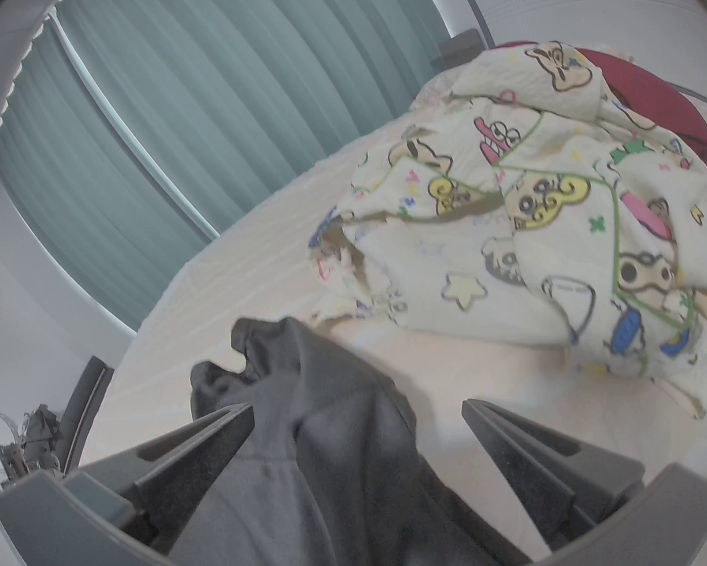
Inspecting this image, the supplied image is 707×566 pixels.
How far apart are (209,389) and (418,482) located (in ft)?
0.54

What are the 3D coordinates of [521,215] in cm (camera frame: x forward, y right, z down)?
(9.9, 8.6, -3.5)

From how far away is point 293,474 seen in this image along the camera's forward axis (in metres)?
0.11

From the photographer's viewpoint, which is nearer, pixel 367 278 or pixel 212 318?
pixel 367 278

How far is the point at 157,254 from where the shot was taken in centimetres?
134.7

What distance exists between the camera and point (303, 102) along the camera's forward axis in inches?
39.00

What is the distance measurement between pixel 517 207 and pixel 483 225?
42mm

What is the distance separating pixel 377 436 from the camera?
0.273 feet

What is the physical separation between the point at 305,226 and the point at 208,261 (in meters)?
0.56

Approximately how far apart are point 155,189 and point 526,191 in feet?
5.73

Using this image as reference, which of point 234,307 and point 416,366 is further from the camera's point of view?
point 234,307

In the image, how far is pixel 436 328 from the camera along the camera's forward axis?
0.398 ft

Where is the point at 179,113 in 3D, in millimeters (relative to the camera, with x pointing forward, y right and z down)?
(879, -939, -929)

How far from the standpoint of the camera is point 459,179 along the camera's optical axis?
0.449ft

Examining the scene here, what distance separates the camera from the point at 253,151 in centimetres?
109.7

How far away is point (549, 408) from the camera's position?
0.07 meters

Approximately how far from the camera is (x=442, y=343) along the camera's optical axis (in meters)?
0.13

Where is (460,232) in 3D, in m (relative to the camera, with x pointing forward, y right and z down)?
(0.153, 0.076, -0.036)

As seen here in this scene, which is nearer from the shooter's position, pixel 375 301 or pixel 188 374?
pixel 375 301

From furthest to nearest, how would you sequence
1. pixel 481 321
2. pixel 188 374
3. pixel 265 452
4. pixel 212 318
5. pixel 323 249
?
pixel 212 318, pixel 188 374, pixel 323 249, pixel 265 452, pixel 481 321

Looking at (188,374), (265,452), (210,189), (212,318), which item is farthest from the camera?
(210,189)

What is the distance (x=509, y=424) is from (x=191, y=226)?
1703 mm

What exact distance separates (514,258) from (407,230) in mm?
70
